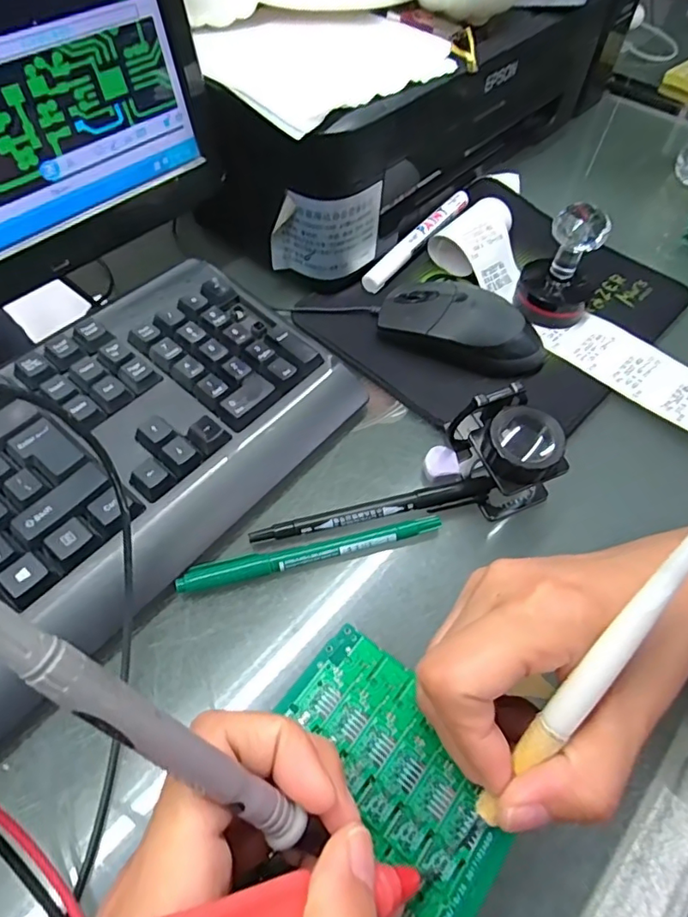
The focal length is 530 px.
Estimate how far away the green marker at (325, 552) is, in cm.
28.2
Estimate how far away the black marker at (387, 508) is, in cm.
29.8
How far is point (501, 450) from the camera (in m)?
0.271
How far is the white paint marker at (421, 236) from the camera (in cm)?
43.2
